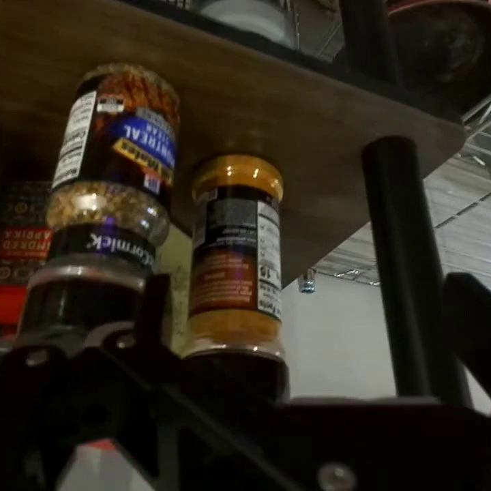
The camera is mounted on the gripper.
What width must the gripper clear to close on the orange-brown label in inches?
Probably around 1.9 inches.

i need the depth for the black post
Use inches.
I'd estimate 9.5 inches.

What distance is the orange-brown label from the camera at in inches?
Somewhere near 10.4 inches.

